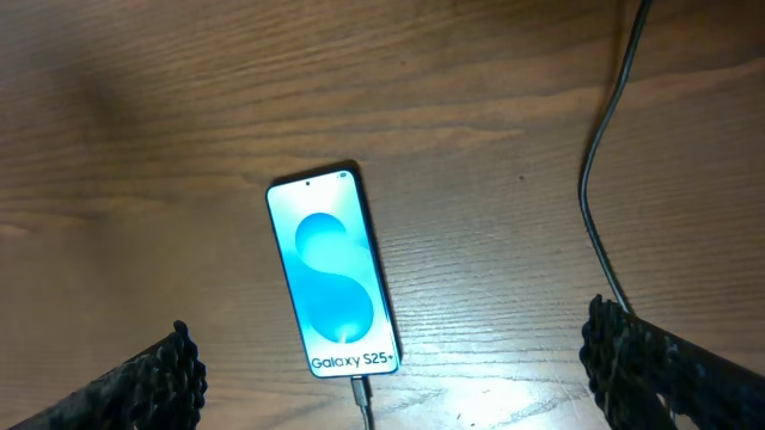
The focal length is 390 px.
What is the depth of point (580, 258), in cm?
25.6
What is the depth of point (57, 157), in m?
0.345
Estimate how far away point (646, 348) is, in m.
0.074
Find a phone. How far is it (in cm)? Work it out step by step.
Pixel: (314, 198)
Endpoints: (309, 172), (357, 374)
Size in the image = sqrt((357 - 309)^2 + (374 - 172)^2) = 208 px
Physical size: about 15.8 cm
Depth = focal length * physical size / size in the image = 390 * 15.8 / 208 = 29.6 cm
